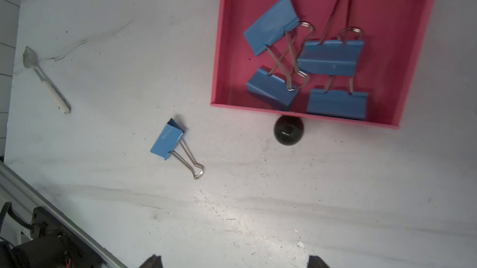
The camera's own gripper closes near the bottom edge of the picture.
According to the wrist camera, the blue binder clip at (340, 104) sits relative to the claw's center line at 2.0 in up.
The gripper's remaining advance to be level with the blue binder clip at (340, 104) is 4.7 in.
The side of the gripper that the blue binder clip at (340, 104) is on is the right.
